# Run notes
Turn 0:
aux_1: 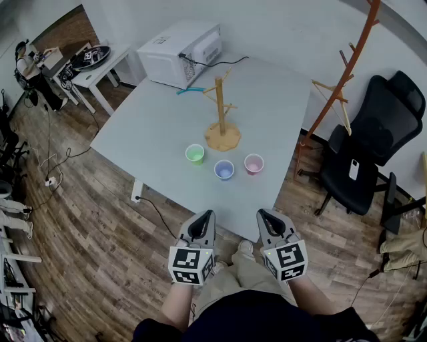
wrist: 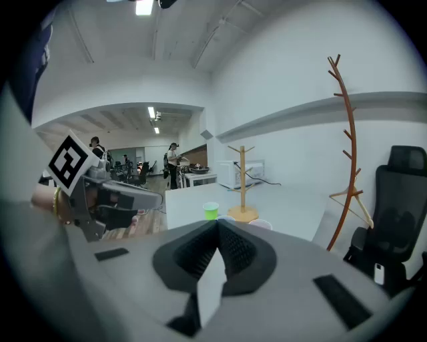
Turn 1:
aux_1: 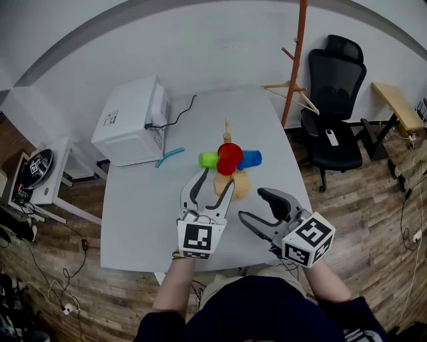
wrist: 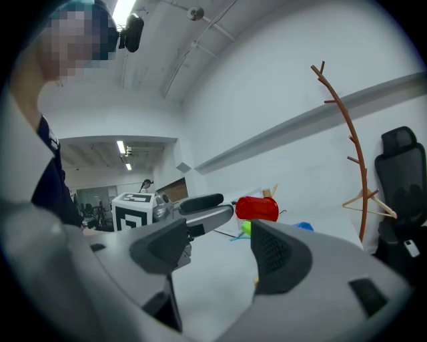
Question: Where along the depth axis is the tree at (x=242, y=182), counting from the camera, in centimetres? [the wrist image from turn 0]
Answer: Relative to the camera, the tree at (x=242, y=182) sits at a depth of 46.2 cm.

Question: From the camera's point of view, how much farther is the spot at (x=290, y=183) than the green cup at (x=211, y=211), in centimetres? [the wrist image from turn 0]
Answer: From the camera, the spot at (x=290, y=183) is more distant than the green cup at (x=211, y=211) by 51.3 cm.

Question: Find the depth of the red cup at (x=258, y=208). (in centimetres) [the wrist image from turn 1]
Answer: Seen from the camera, the red cup at (x=258, y=208) lies at a depth of 18.3 cm.

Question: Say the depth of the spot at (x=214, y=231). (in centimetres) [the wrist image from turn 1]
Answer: The distance between the camera and the spot at (x=214, y=231) comes out to 72.6 cm.

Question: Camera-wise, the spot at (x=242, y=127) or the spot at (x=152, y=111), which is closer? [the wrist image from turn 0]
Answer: For the spot at (x=242, y=127) versus the spot at (x=152, y=111), closer to the camera is the spot at (x=242, y=127).

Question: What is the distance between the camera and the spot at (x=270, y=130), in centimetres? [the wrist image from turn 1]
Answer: The distance from the camera to the spot at (x=270, y=130) is 84.8 cm.

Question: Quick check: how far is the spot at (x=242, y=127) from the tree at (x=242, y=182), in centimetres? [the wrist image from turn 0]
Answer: Taking depth into account, the spot at (x=242, y=127) and the tree at (x=242, y=182) are 123.9 cm apart.

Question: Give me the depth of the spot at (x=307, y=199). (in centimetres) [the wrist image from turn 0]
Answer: The spot at (x=307, y=199) has a depth from the camera of 53.1 cm.

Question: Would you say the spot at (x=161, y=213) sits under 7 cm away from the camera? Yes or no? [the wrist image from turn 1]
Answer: no

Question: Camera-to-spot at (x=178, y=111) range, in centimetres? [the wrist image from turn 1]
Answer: From the lens, the spot at (x=178, y=111) is about 197.1 cm away.

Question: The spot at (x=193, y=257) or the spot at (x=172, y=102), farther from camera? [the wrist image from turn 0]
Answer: When the spot at (x=193, y=257) and the spot at (x=172, y=102) are compared by camera distance, the farther is the spot at (x=172, y=102).

